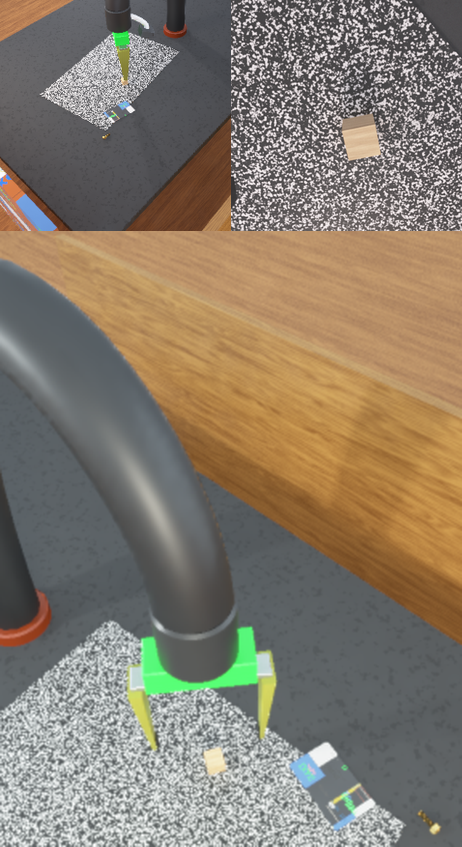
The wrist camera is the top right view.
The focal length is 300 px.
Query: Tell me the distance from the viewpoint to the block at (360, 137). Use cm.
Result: around 17.2 cm
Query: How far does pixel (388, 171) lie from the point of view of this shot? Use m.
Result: around 0.201 m
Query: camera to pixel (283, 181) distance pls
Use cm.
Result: around 20.3 cm
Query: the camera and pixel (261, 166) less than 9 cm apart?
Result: no
